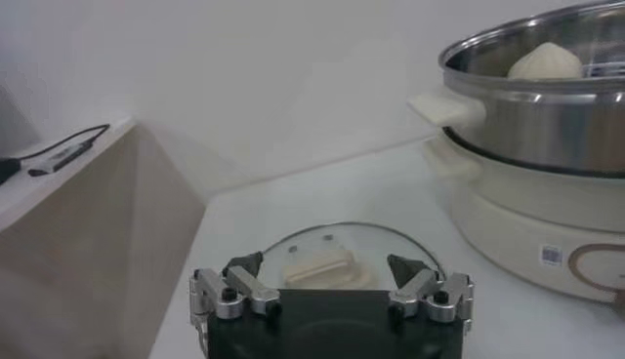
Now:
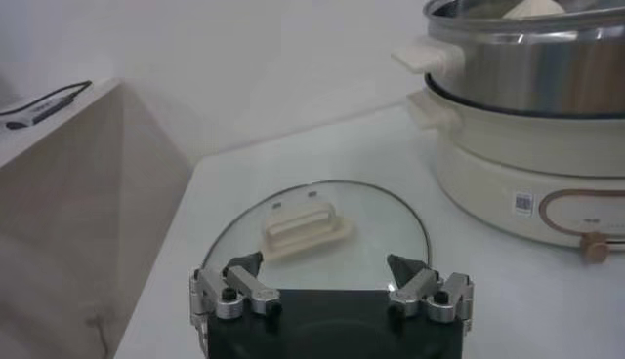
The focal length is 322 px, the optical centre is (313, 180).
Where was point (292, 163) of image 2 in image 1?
[305, 202]
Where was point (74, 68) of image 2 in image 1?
[93, 111]
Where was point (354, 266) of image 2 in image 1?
hidden
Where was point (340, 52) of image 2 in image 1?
[352, 92]
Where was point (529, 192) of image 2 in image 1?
[557, 245]
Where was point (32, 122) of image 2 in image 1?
[53, 169]
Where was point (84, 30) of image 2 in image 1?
[105, 75]
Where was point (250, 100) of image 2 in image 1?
[263, 139]
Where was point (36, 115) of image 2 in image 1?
[57, 162]
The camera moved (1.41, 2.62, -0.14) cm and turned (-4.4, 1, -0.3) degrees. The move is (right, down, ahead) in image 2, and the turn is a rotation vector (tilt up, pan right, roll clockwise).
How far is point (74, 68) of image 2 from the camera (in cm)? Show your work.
Match in image 1: (93, 111)
Lens distortion: small
Without the rotation = (93, 111) rotated by (4.4, -1, 0.3) degrees = (81, 82)
Shift in y = 82 - 68 = 14 px
Pixels from centre = 82 - 180 = -98 px
Depth = (focal length * move down - pixels from centre * move ahead) / shift = (322 * 2.62 - (-98) * (-0.14)) / 14 = (843.64 - 13.72) / 14 = 829.92 / 14 = 59.3 cm
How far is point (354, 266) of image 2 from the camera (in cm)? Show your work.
Match in image 1: hidden, so can't triangulate
Estimated depth ~ 36.3 cm
